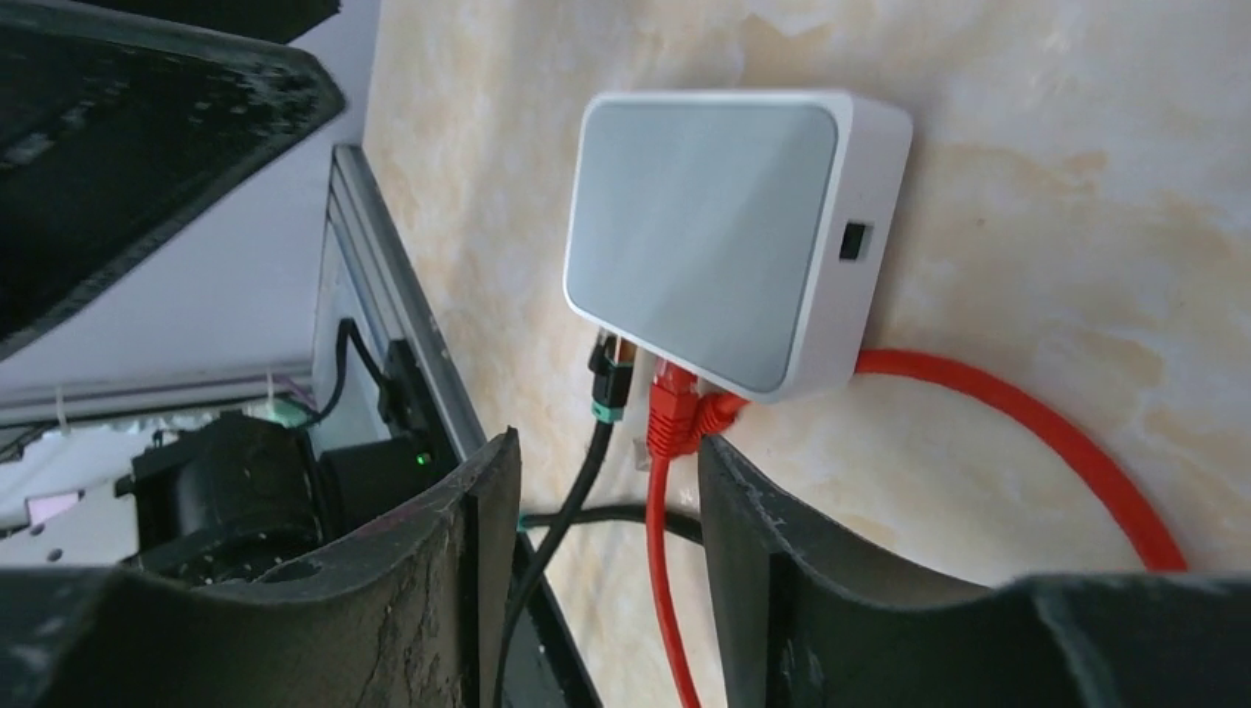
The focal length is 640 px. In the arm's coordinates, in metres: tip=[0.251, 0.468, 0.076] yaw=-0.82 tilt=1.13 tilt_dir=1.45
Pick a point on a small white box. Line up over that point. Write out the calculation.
Small white box: pixel (736, 183)
Going straight down, the gripper lands at: (772, 419)
Gap right in the image ≈ 0.011 m (measured in the arm's xy plane; from this camera angle, the point appears left of the landing spot)
Gap up in the image ≈ 0.061 m
Image right, in the arm's axes = (cos(yaw), sin(yaw)) = (cos(-0.82), sin(-0.82)) = (0.682, -0.731)
Image up, in the arm's axes = (-sin(yaw), cos(yaw)) = (0.731, 0.682)
Move = gap right × image right + gap up × image up = 0.011 × (0.682, -0.731) + 0.061 × (0.731, 0.682) = (0.052, 0.034) m
Goal = tip + move = (0.251, 0.468) + (0.052, 0.034) = (0.303, 0.502) m
Length of the move = √(0.052² + 0.034²) = 0.062 m
Lined up before moving (within 0.02 m)? 0.062 ≥ 0.02, so no
